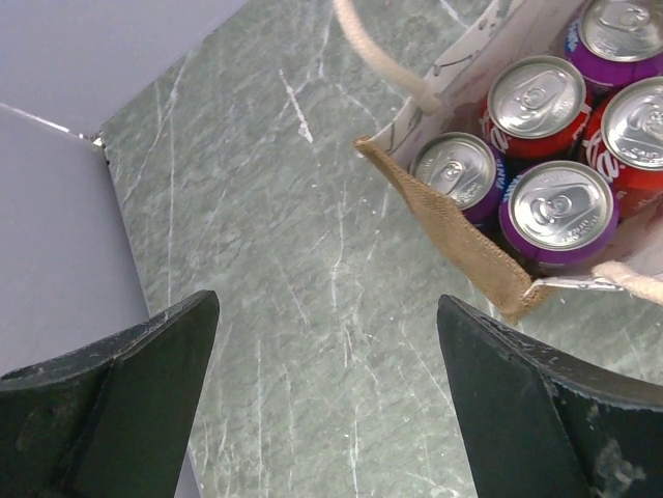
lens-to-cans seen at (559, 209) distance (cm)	23.3
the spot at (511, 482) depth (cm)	9.4
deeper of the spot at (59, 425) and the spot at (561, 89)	spot at (561, 89)
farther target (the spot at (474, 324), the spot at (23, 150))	spot at (23, 150)
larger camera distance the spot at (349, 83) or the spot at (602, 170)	spot at (349, 83)
